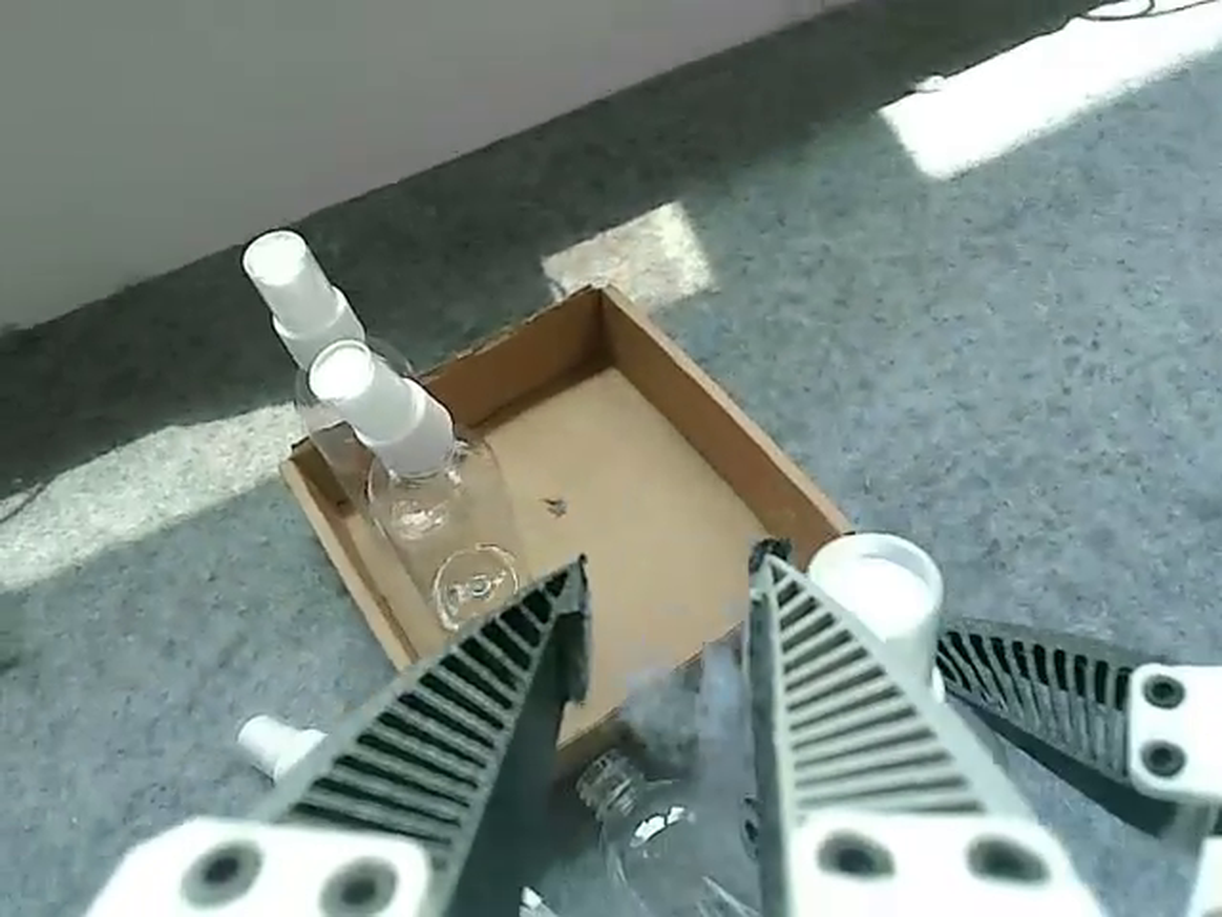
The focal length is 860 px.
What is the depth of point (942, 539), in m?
0.337
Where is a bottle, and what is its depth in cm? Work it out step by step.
Position in the image: (434, 488)
Edges: (368, 507), (473, 439)
Span in pixels = √((473 - 368)² + (507 - 439)²) = 125 px
Actual span ≈ 3.8 cm
Depth = focal length · actual span / span in pixels = 860 · 3.8 / 125 = 26.1 cm
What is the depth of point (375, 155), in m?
0.457
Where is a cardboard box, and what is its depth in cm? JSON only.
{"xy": [634, 467], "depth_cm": 36.1}
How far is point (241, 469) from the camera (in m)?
0.373
